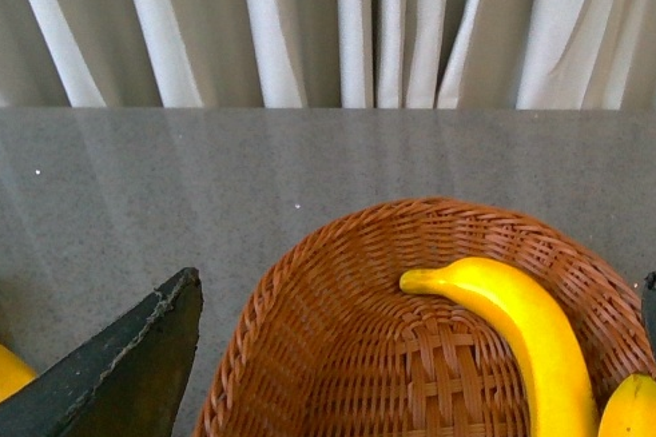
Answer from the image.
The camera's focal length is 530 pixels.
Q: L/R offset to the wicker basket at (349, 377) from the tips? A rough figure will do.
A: Left 1 in
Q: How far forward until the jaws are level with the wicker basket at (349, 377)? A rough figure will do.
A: 6 in
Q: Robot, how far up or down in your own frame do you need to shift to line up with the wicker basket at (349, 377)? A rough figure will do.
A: Down 9 in
